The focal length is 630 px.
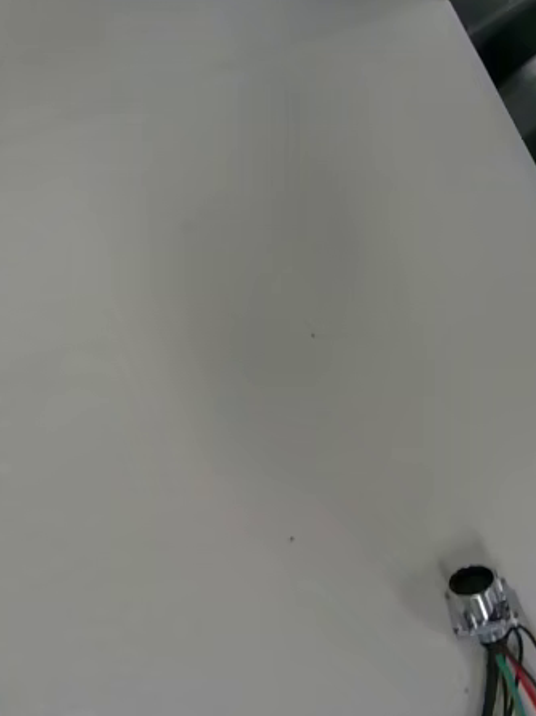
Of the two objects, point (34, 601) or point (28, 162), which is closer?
point (34, 601)

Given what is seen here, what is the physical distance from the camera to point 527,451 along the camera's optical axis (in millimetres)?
342

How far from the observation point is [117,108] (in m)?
0.373

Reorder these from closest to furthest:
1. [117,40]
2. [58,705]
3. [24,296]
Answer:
[58,705] < [24,296] < [117,40]

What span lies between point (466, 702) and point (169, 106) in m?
0.365

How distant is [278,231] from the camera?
14.26 inches

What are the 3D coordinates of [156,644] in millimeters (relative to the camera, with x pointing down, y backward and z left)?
(142, -304, 55)

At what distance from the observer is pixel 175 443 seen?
32.9 centimetres

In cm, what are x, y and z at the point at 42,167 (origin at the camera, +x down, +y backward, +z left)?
(-10.6, -36.0, 12.6)

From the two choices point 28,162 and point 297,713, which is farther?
point 28,162

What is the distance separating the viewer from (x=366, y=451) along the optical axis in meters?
0.335

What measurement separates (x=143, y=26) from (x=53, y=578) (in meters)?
0.319

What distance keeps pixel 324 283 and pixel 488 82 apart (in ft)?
0.566

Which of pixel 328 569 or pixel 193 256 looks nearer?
pixel 328 569

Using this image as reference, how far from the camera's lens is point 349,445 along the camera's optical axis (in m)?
0.335

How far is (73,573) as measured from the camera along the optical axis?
1.015ft

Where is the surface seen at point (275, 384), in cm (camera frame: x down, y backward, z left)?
(1.5, -34.1, -0.4)

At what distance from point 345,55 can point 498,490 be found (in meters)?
0.275

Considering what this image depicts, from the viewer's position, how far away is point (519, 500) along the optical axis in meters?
0.335

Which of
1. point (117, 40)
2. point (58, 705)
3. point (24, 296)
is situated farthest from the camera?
point (117, 40)

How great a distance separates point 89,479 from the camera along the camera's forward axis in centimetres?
32.1

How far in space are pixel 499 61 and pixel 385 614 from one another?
34.1cm

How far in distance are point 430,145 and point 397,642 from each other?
0.285 m
